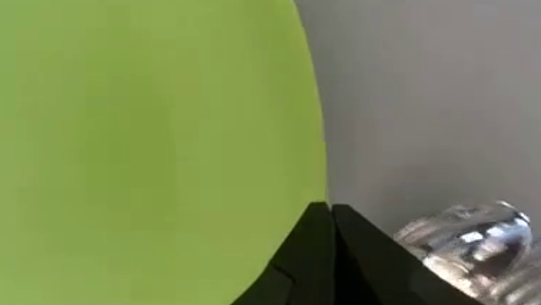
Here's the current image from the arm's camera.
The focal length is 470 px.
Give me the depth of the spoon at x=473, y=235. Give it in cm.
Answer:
12.7 cm
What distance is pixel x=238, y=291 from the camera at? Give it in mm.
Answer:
140 mm
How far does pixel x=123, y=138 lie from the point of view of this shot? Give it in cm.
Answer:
13.8 cm
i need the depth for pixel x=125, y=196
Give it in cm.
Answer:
14.2 cm
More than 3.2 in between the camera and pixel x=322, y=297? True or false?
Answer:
false
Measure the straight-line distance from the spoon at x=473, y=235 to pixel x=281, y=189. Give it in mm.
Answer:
55 mm
